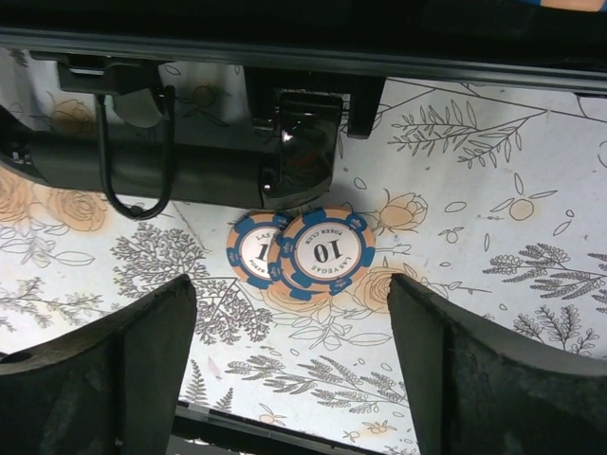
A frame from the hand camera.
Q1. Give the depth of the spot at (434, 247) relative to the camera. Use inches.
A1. 6.9

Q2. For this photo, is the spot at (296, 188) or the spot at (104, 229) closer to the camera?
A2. spot at (296, 188)

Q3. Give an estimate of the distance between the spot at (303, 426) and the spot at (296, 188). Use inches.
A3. 6.4

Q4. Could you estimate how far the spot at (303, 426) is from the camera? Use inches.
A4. 9.4

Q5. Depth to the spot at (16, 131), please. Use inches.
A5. 5.8

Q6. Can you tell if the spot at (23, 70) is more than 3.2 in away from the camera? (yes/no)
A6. yes

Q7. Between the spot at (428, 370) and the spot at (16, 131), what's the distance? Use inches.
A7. 6.3

